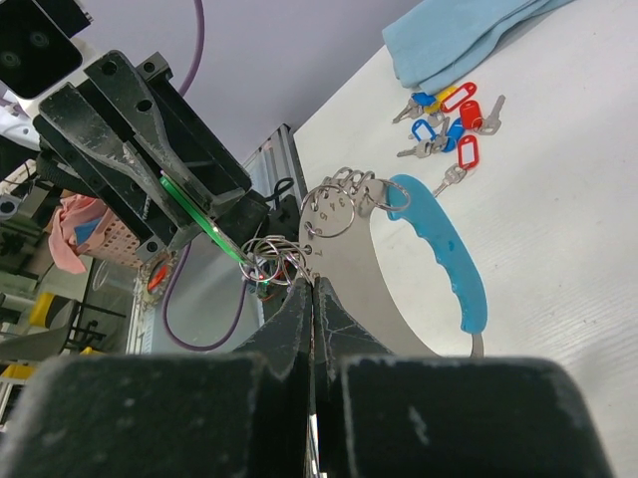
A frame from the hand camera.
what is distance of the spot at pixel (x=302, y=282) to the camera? 13.5 centimeters.
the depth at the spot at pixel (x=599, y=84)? 37.2 centimeters.
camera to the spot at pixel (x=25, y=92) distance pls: 20.9 centimeters.
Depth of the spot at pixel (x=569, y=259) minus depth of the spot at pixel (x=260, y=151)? -48.9 centimeters.
